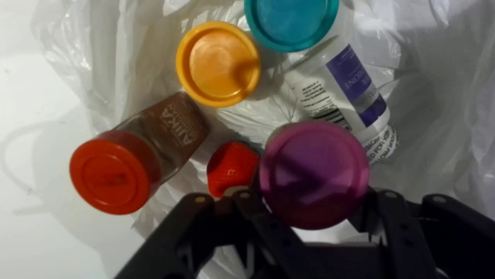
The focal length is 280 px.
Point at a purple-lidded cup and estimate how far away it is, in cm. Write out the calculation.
Pixel: (313, 174)
Edge pixels: (259, 179), (369, 171)
Span in pixels = sqrt((369 - 259)^2 + (179 - 171)^2) = 110 px
Real span ≈ 5.1 cm
Depth = focal length * real span / span in pixels = 280 * 5.1 / 110 = 13.0 cm
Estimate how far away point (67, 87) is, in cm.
25.1
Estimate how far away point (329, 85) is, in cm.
17.3
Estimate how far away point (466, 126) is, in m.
0.211
